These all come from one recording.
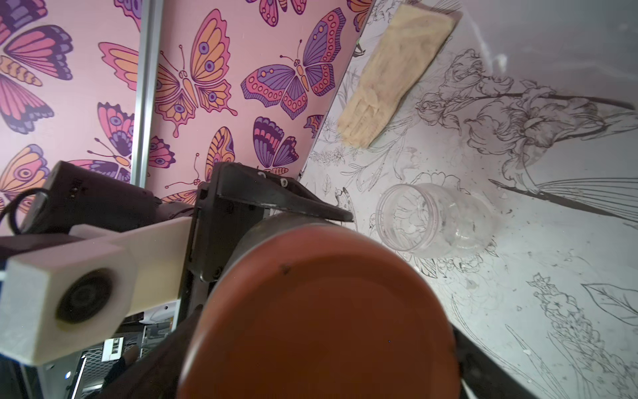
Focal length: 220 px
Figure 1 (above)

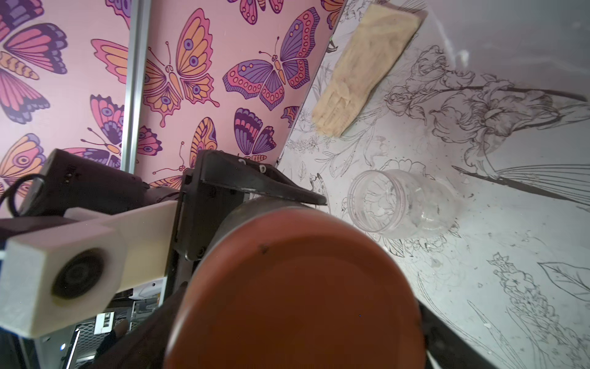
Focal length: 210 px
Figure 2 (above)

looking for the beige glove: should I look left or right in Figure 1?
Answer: Right.
